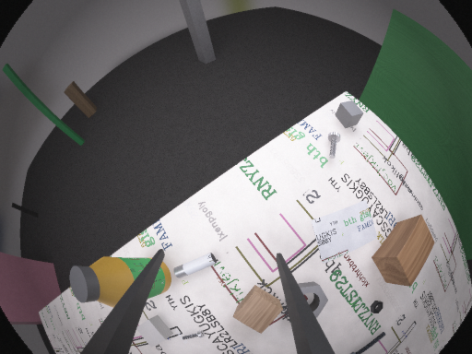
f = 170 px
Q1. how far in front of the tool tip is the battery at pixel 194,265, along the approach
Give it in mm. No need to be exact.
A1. 42 mm

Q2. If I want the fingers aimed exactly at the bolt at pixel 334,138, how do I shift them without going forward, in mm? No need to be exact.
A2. right: 149 mm; up: 76 mm

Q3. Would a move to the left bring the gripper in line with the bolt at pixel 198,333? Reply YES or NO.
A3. YES

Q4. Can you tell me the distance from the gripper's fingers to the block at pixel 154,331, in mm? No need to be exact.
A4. 157 mm

